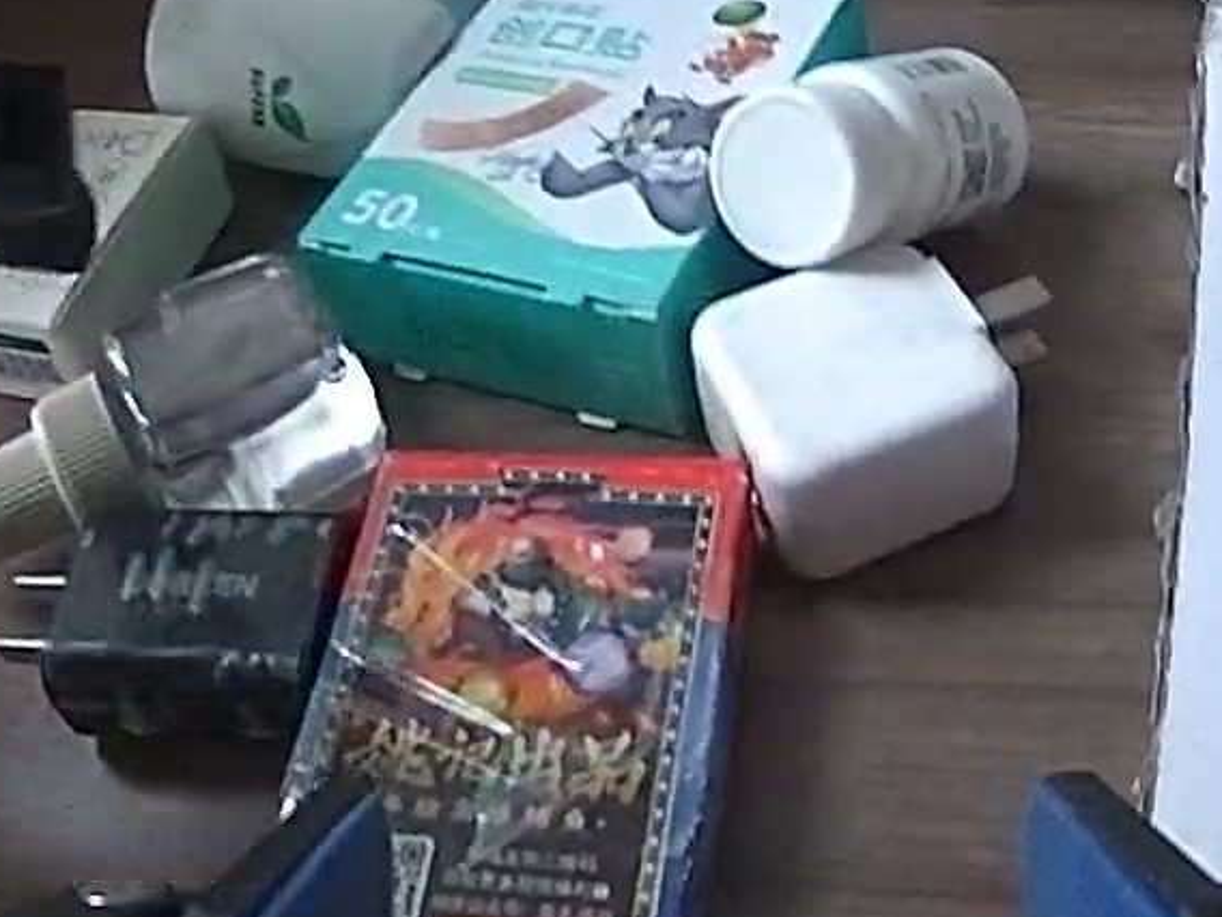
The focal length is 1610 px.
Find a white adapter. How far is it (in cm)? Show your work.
Location: (865, 388)
Edge pixels: (838, 261), (941, 530)
Size in pixels = √((941 − 838)² + (530 − 261)²) = 288 px
True size ≈ 4.4 cm
Distance = focal length × true size / size in pixels = 1610 × 4.4 / 288 = 24.6 cm
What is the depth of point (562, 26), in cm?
29.6
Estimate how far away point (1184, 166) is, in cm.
29.4
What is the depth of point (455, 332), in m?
0.266
